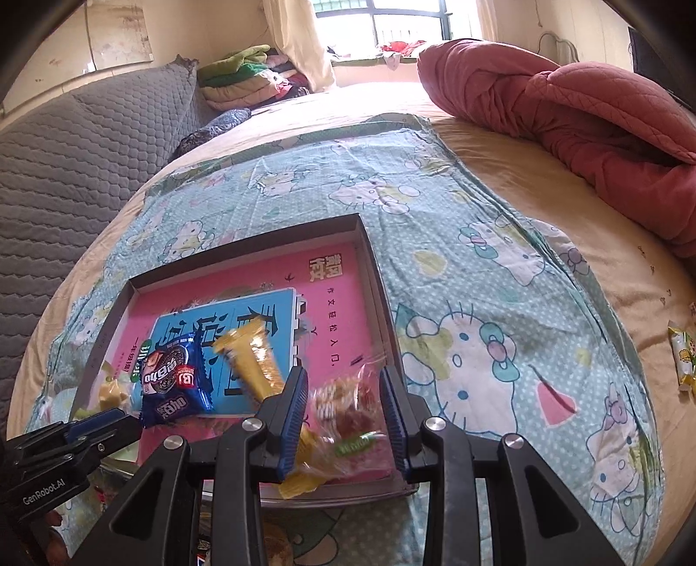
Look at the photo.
Looking at point (360, 428) and point (140, 146), the camera sits closer to point (360, 428).
The picture puts point (533, 290) at a depth of 19.1 cm.
In this photo, of point (304, 377) and point (403, 102), the more distant one is point (403, 102).
The estimated depth of point (248, 371) from the camera is 13.2 cm.
Point (142, 149) has a depth from the camera of 69.4 cm.
Point (403, 102) and point (142, 149) are 101.5 cm apart.
